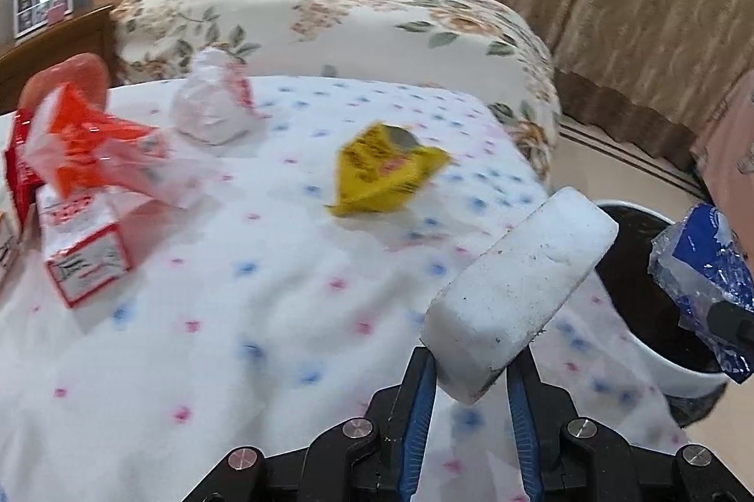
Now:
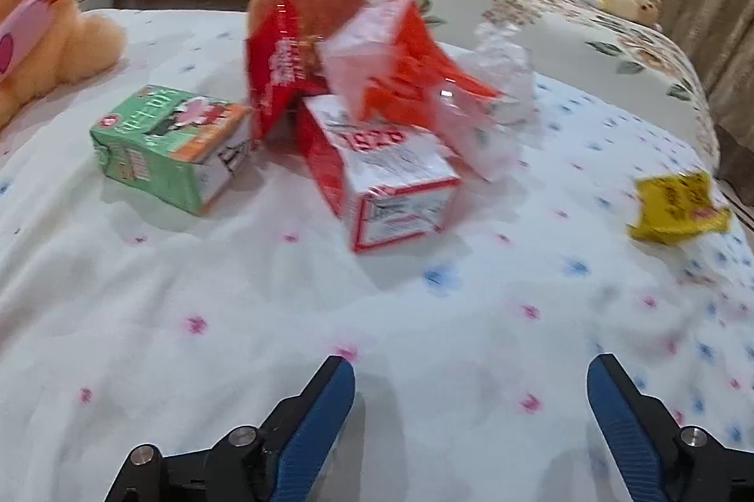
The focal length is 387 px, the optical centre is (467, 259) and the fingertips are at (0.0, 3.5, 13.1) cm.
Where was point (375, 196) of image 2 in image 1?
[55, 261]
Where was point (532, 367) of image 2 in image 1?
[186, 379]
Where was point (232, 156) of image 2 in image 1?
[4, 254]
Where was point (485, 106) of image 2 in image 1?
[141, 146]
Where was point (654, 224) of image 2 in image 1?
[350, 195]
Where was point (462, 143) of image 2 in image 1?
[141, 185]
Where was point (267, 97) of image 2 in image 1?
[20, 196]
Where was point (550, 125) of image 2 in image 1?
[276, 127]
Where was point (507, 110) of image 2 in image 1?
[215, 131]
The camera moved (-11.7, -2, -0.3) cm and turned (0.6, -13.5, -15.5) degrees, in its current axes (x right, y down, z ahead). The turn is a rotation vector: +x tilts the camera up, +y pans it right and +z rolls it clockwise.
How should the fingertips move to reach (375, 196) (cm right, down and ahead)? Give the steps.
Match in image 1: (55, 261)
Lens distortion: too large to triangulate
Depth by eye ≈ 13.8 cm
Right of the camera = (x − centre x) × depth ÷ focal length = (375 − 467) × 13.8 ÷ 387 = -3.3 cm
Down from the camera = (y − centre y) × depth ÷ focal length = (196 − 259) × 13.8 ÷ 387 = -2.2 cm
Offset = (right, down, depth) − fingertips = (-3.3, -2.2, 13.8) − (0.0, 3.5, 13.1) = (-3.3, -5.7, 0.7) cm
Is that point where the fingertips would close? no
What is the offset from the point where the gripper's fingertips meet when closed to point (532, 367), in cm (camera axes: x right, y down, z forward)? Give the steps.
Match in image 1: (186, 379)
Lens distortion: too large to triangulate
Depth by eye ≈ 14.6 cm
Right of the camera = (x − centre x) × depth ÷ focal length = (532 − 467) × 14.6 ÷ 387 = 2.5 cm
Down from the camera = (y − centre y) × depth ÷ focal length = (367 − 259) × 14.6 ÷ 387 = 4.1 cm
Offset = (right, down, depth) − fingertips = (2.5, 4.1, 14.6) − (0.0, 3.5, 13.1) = (2.5, 0.6, 1.5) cm
Is that point where the fingertips would close? maybe
